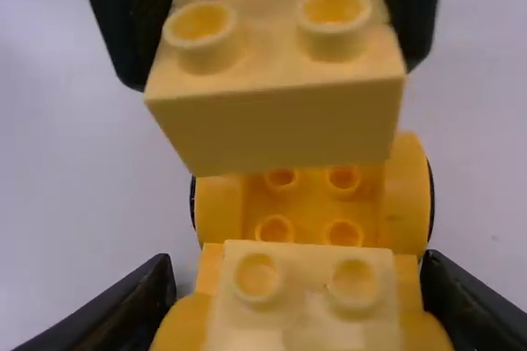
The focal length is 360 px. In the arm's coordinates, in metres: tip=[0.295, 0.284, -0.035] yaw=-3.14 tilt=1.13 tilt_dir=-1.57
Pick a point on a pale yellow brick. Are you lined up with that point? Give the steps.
Pale yellow brick: pixel (304, 287)
Spot straight below the gripper: (298, 273)
Gap right in the image: about 0.002 m
Gap up in the image: about -0.014 m
Image right, in the arm's axes = (cos(yaw), sin(yaw)) = (cos(-3.14), sin(-3.14)) = (-1.000, -0.002)
Image up, in the arm's axes = (-sin(yaw), cos(yaw)) = (0.002, -1.000)
Move = gap right * image right + gap up * image up = 0.002 * (-1.000, -0.002) + (-0.014) * (0.002, -1.000) = (-0.002, 0.014) m
Target = tip + move = (0.295, 0.284) + (-0.002, 0.014) = (0.293, 0.298) m
Distance to move = sqrt((-0.002)^2 + 0.014^2) = 0.014 m
Lined up (within 0.02 m)? 0.014 < 0.02, so yes
